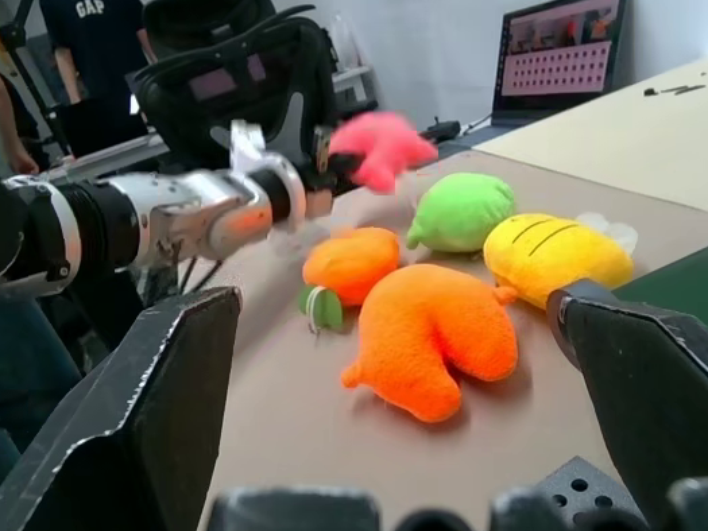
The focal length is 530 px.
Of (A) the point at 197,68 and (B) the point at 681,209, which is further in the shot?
(A) the point at 197,68

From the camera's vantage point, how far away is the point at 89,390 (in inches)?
2.42

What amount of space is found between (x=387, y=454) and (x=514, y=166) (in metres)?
0.435

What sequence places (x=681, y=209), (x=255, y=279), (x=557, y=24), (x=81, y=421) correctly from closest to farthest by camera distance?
(x=81, y=421), (x=681, y=209), (x=255, y=279), (x=557, y=24)

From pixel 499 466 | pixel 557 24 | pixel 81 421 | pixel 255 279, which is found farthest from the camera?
pixel 557 24

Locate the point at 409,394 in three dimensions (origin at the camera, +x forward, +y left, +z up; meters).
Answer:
(0.273, -0.029, -0.067)

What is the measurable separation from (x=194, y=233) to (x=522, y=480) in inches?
11.19

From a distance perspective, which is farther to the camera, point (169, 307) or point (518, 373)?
point (518, 373)

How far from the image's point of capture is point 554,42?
38.11 inches

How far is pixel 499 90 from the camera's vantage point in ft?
3.727

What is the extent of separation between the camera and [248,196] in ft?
1.408

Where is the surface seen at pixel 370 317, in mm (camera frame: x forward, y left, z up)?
(316, -10, -31)

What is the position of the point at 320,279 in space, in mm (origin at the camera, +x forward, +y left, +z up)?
(390, 24, -10)

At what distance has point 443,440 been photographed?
260 millimetres

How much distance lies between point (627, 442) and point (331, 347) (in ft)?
0.973

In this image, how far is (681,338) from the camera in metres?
0.067

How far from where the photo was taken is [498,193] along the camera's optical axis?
419mm

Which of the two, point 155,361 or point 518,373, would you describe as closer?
point 155,361

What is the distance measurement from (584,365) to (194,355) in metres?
0.066

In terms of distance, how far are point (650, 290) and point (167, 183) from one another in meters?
0.320

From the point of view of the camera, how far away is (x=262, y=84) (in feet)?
4.109

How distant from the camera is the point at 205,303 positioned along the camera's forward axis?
82mm

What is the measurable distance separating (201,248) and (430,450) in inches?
9.62
